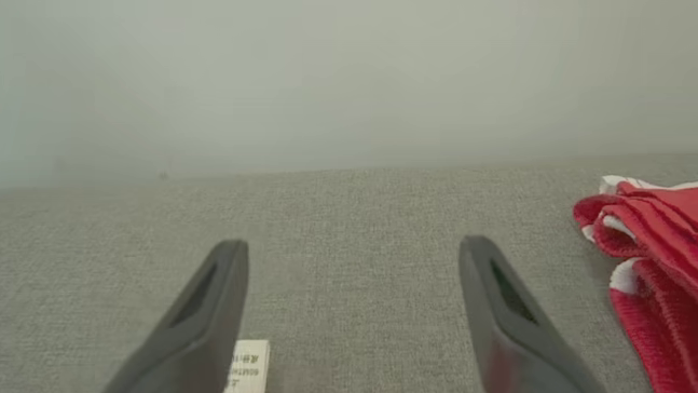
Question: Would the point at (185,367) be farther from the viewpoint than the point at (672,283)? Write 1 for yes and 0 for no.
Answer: 0

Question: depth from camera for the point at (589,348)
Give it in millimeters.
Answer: Depth: 214 millimetres.

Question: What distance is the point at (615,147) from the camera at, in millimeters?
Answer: Around 475 millimetres.

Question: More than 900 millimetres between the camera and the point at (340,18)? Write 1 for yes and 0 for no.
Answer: 0

